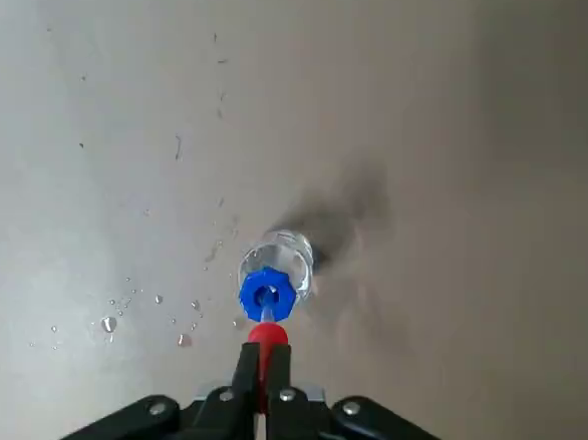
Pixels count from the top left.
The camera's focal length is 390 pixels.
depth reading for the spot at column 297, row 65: 31.9 cm
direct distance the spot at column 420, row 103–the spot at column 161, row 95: 21.6 cm
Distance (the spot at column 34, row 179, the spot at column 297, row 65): 25.3 cm
